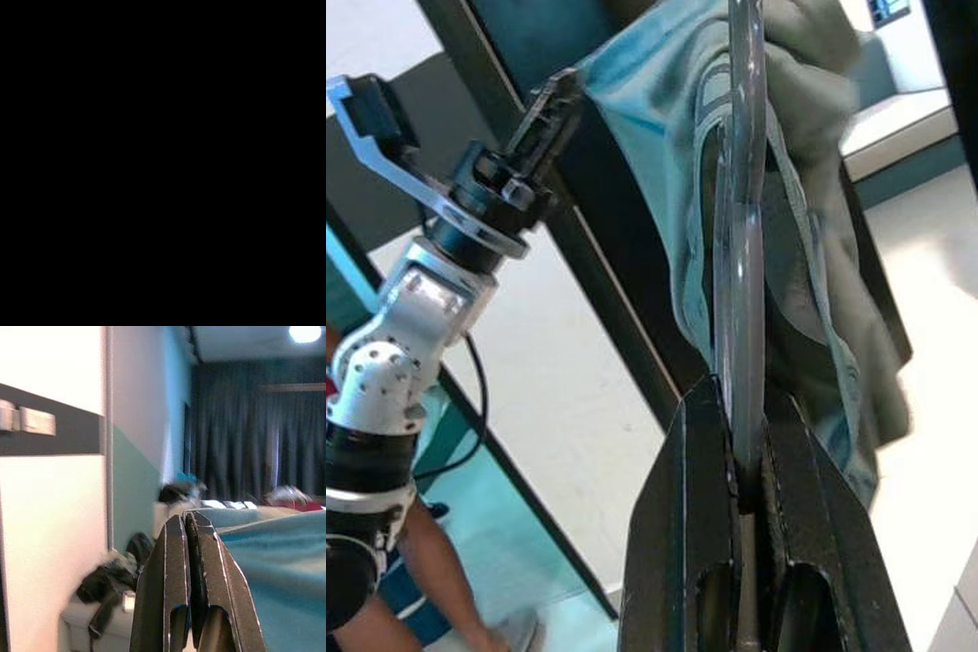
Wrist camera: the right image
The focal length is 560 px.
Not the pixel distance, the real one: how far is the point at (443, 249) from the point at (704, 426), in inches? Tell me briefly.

Roughly 10.9 in.

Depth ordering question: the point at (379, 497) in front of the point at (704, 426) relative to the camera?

no

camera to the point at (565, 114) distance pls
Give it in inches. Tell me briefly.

It's roughly 12.7 in from the lens.

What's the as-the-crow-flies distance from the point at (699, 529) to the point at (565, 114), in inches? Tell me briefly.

Close to 11.9 in.

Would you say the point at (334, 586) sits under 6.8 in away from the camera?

no

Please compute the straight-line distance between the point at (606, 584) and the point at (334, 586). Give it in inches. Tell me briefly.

roughly 43.1 in

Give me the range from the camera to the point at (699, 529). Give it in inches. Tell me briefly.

About 2.6 in.

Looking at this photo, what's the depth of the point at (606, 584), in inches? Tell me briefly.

51.8 in from the camera.

